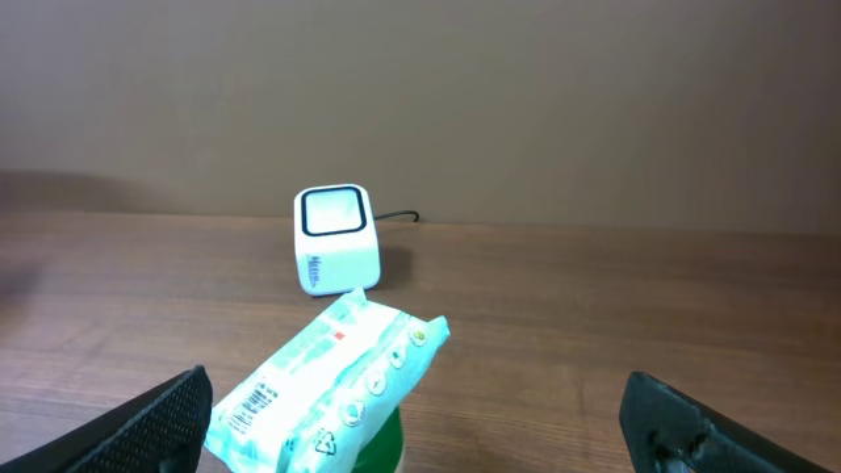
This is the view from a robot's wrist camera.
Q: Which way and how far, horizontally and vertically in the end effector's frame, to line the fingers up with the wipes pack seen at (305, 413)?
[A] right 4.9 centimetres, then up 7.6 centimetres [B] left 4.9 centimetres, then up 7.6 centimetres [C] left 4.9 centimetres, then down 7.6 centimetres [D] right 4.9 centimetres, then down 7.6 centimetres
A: C
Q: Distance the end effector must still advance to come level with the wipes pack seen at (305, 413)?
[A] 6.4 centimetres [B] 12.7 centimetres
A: A
